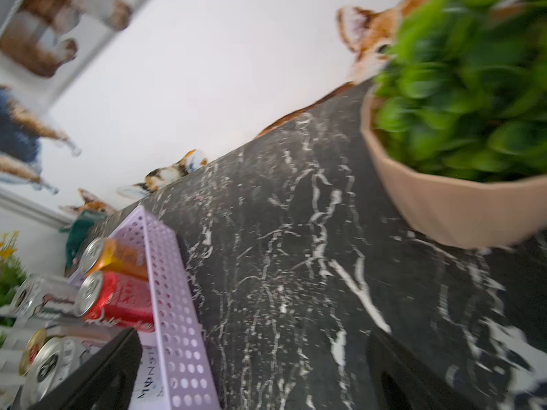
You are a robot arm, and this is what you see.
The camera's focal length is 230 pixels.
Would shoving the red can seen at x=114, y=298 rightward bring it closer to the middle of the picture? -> yes
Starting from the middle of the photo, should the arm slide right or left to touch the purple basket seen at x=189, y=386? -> left
